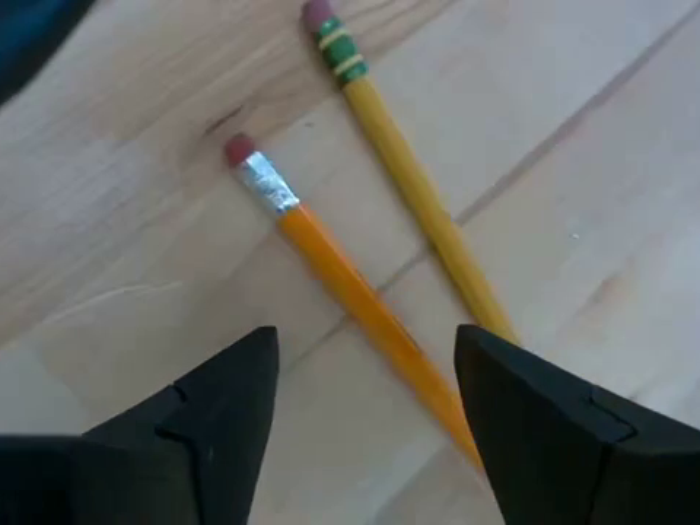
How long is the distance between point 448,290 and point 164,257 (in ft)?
0.23

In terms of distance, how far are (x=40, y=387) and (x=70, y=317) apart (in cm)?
1.6

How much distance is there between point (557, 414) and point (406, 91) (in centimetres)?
8.2

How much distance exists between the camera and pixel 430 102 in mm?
119

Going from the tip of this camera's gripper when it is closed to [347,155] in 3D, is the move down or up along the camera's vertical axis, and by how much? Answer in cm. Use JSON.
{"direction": "up", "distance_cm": 4.6}

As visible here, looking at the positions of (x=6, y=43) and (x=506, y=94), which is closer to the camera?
(x=6, y=43)

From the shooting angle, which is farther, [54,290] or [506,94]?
[506,94]

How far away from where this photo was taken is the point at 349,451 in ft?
0.37

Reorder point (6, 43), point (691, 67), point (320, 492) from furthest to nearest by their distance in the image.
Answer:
point (691, 67), point (320, 492), point (6, 43)

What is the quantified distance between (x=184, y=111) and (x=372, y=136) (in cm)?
4.3

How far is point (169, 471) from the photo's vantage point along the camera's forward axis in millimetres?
50

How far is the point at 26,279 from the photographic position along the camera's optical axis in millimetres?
92

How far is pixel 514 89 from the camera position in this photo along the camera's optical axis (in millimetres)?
126

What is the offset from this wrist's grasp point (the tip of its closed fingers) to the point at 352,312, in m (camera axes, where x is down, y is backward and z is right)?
(-0.008, -0.002, -0.004)

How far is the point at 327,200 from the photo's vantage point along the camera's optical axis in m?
0.11

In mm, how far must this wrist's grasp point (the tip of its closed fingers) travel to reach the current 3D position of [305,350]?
15

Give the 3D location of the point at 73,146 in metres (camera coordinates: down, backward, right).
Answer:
(-0.024, -0.095, -0.057)

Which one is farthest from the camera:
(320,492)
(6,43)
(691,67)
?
(691,67)

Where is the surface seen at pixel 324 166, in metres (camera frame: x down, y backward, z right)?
(-0.022, -0.111, -0.006)

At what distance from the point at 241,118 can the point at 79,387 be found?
0.221ft

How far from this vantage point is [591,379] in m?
0.13

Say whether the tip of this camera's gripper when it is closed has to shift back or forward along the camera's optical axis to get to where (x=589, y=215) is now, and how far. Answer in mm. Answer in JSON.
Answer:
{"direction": "forward", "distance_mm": 24}

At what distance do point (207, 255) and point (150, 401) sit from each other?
4.2 centimetres

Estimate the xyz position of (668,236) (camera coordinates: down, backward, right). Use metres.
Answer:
(-0.007, -0.142, 0.093)

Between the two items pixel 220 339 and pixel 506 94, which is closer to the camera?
pixel 220 339

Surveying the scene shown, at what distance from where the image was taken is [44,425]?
0.307ft

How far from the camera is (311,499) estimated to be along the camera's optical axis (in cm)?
11.1
